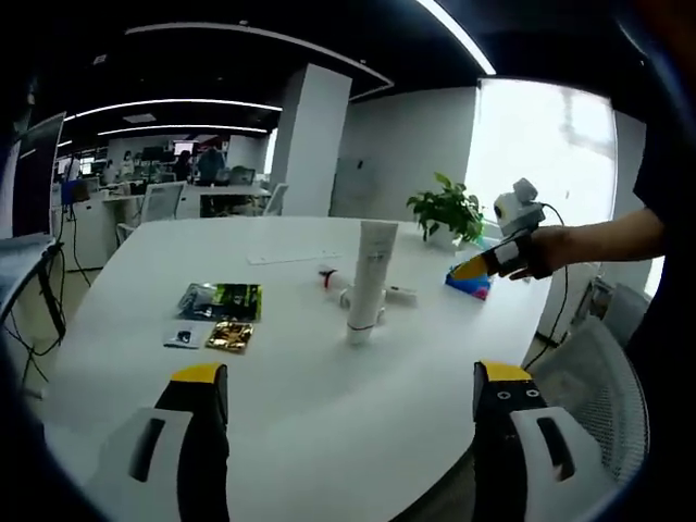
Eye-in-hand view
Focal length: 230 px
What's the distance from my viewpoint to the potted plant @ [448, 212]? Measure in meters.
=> 0.986
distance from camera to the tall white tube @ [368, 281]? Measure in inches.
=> 11.9
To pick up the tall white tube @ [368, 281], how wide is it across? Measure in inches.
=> 1.5
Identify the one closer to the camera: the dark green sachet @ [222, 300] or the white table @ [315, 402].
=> white table
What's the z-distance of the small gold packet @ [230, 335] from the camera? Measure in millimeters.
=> 294
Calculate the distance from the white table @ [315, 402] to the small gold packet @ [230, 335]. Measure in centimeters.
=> 16.4
